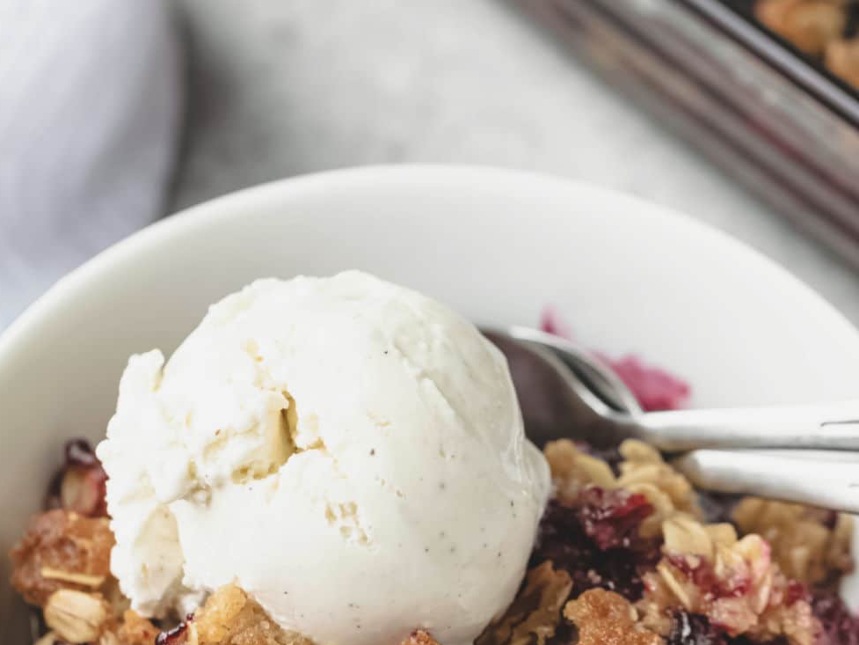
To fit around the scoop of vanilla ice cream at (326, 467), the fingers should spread 61mm.
